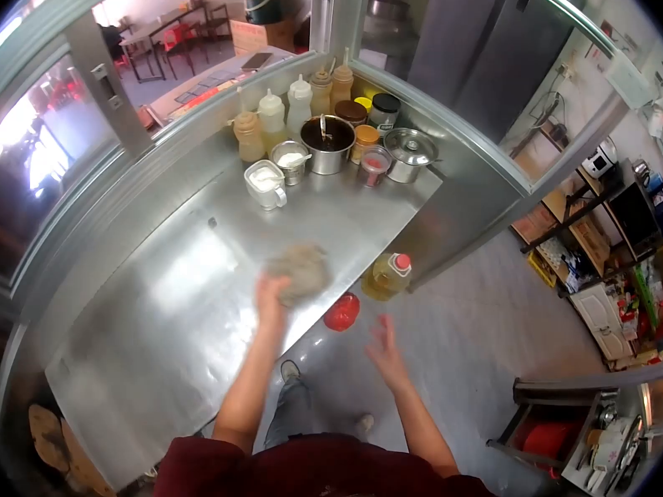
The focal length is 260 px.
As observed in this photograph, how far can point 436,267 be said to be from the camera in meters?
1.448

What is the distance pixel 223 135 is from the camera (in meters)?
0.577

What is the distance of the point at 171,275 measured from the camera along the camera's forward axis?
563 millimetres

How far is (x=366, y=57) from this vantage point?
157.7cm

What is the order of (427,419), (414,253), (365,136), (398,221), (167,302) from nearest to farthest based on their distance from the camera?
(427,419)
(167,302)
(365,136)
(398,221)
(414,253)

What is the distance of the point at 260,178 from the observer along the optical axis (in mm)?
637

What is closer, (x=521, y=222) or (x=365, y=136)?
(x=365, y=136)

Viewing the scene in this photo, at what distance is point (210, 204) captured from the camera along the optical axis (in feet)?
2.183

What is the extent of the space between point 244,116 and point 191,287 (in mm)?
425

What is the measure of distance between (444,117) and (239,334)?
2.548ft

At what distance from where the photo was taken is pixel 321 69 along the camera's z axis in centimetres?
59.9

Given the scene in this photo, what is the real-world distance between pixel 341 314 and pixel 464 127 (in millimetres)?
1041

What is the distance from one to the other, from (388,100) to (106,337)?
105.2cm

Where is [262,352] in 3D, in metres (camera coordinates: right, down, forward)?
(-0.114, 0.173, 0.391)

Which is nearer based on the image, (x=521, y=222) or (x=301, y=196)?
(x=301, y=196)

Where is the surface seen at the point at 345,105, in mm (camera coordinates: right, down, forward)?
(45, -439, 704)

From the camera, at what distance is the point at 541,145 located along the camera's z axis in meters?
1.198

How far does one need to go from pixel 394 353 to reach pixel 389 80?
71.4 centimetres

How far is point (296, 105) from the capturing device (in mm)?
595

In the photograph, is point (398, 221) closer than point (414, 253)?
Yes

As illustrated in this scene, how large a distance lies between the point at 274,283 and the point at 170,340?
36.6 cm

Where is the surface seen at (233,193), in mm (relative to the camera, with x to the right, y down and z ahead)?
(-282, -157, 689)

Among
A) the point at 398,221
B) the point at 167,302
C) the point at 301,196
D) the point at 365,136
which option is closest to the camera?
the point at 167,302
